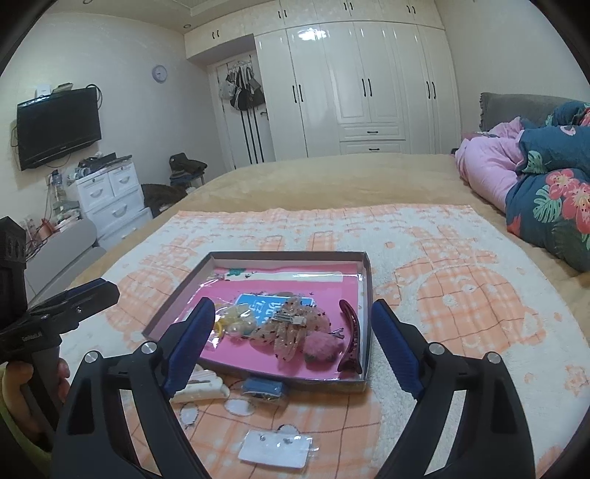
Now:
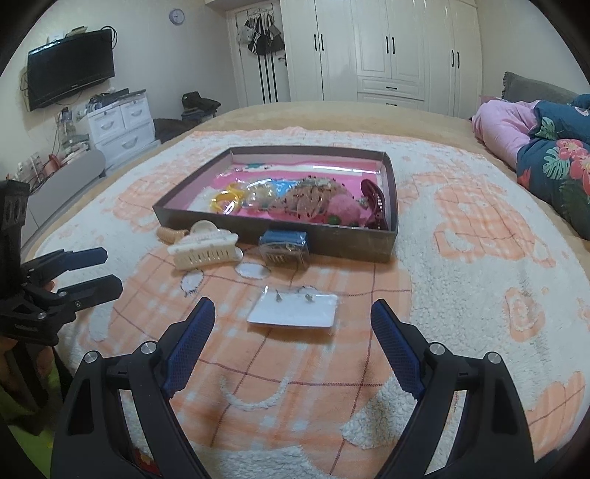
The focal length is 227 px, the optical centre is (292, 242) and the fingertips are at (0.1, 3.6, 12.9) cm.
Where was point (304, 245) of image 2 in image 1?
[280, 395]
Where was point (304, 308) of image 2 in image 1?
[282, 450]
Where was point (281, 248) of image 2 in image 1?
[260, 397]
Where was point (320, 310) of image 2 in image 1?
[295, 452]
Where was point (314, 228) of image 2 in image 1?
[290, 379]
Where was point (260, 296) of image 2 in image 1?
[246, 437]
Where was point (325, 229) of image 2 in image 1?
[300, 381]
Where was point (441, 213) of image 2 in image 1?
[424, 319]
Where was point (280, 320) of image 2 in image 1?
[262, 459]
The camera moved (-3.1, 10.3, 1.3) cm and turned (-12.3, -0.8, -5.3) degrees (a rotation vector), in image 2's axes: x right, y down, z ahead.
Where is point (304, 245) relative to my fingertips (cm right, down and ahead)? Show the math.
In image 1: (280, 395)
Lens distortion: too large to triangulate
Estimated depth ≈ 19.8 cm
Right of the camera = (x − centre x) × depth ÷ focal length = (304 − 292) × 19.8 ÷ 227 = 1.0 cm
Down from the camera = (y − centre y) × depth ÷ focal length = (245 − 242) × 19.8 ÷ 227 = 0.3 cm
Offset = (right, down, depth) − fingertips = (1.0, 0.3, 19.8) − (0.1, 3.6, 12.9) = (0.9, -3.3, 6.9) cm
Would the fingertips close on that exact spot? no
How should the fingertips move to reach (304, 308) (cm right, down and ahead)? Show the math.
In image 1: (282, 450)
Lens distortion: too large to triangulate
Estimated depth ≈ 16.5 cm
Right of the camera ≈ 0.9 cm
Down from the camera ≈ 5.0 cm
Offset = (right, down, depth) − fingertips = (0.9, 5.0, 16.5) − (0.1, 3.6, 12.9) = (0.8, 1.4, 3.6) cm
Would the fingertips close on that exact spot? no
